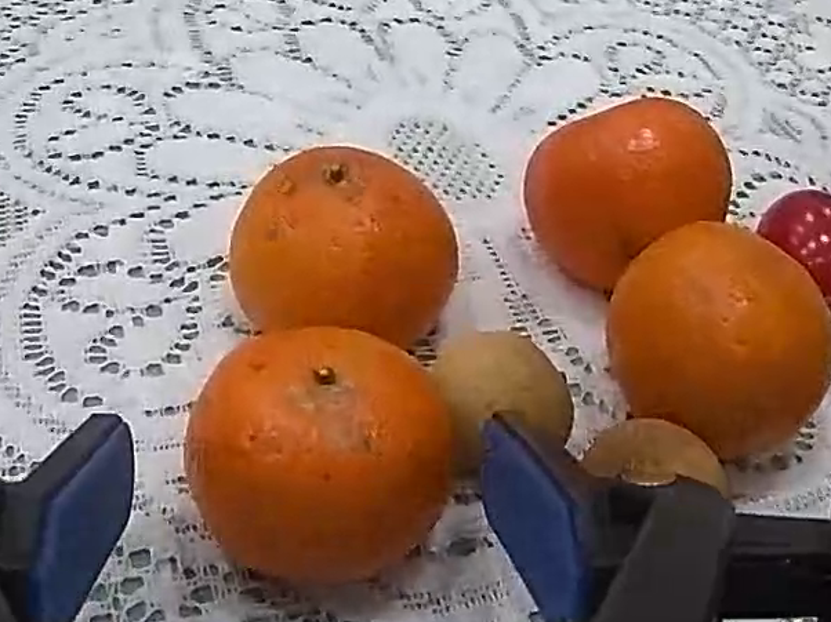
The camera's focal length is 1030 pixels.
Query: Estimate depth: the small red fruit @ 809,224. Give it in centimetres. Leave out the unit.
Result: 21.7
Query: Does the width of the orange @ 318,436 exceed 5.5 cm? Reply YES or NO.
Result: NO
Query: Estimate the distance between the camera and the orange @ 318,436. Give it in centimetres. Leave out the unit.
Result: 15.1
